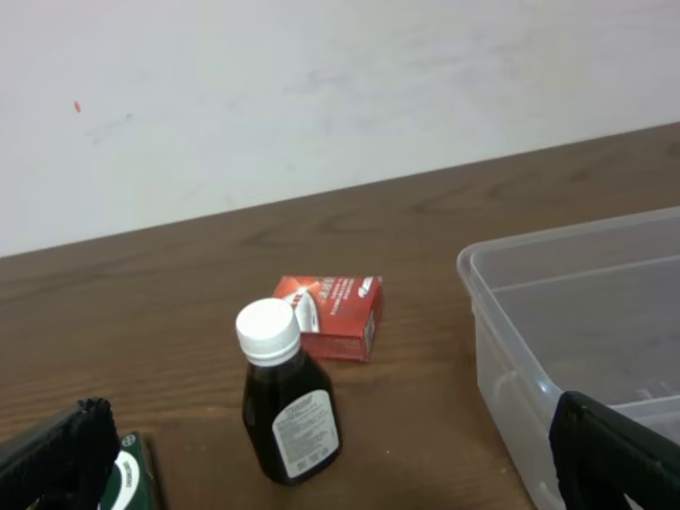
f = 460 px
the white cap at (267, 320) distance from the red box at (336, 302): 0.134 meters
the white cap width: 0.029 meters
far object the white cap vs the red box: the red box
